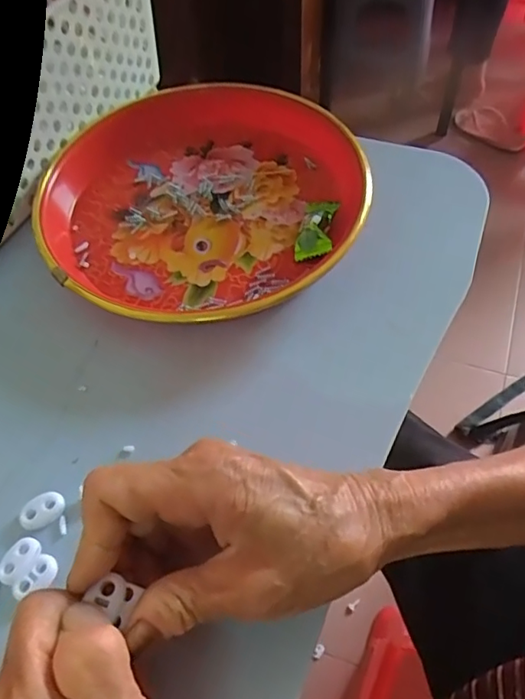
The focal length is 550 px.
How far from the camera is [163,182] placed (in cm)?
39.8

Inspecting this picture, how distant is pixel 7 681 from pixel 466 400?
1.066m

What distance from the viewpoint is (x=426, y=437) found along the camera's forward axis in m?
0.505

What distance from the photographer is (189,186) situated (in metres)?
0.395

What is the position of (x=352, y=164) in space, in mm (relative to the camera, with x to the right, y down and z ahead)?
(61, -125, 370)

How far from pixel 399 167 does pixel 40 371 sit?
0.297m

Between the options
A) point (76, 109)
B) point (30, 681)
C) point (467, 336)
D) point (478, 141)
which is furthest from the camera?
point (478, 141)

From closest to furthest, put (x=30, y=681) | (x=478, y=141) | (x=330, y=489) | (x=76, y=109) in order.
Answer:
(x=30, y=681) < (x=330, y=489) < (x=76, y=109) < (x=478, y=141)

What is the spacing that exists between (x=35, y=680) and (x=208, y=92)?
1.240 ft

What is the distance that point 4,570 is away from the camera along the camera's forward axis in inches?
10.05

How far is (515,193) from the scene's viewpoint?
1464mm

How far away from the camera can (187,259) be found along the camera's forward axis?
14.10 inches

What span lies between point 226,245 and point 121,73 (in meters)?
0.173

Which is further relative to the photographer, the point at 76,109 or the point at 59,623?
the point at 76,109

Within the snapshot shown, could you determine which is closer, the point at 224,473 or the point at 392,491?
the point at 224,473

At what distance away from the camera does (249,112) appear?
411mm

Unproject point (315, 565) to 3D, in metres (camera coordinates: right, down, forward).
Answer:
(0.020, 0.079, 0.200)

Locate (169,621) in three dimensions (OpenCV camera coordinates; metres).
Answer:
(-0.034, 0.098, 0.197)

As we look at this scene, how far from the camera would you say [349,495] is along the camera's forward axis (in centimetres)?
21.9

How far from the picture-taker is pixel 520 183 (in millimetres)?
1467

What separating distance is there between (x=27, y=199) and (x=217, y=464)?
10.75 inches

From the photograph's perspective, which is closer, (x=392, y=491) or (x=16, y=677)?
(x=16, y=677)
